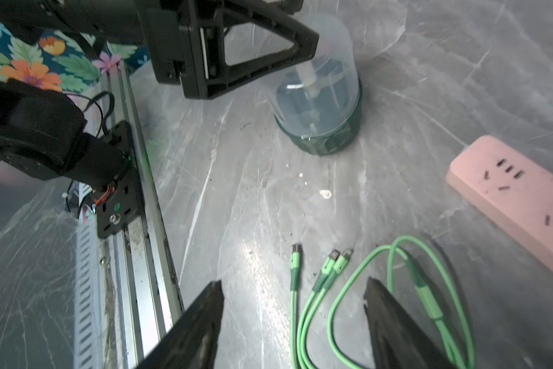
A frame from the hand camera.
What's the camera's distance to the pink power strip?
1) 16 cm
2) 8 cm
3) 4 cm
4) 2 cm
1)
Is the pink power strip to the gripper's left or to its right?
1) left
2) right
2)
